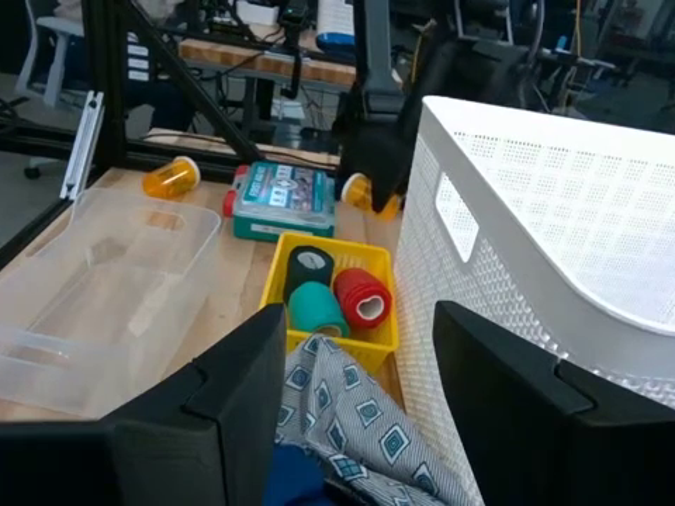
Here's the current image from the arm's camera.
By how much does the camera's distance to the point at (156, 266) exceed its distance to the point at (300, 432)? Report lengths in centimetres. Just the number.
20.7
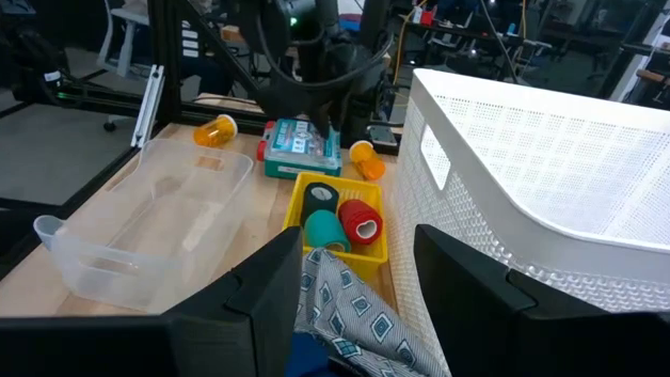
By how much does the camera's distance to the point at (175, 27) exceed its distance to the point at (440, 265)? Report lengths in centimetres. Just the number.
50.2
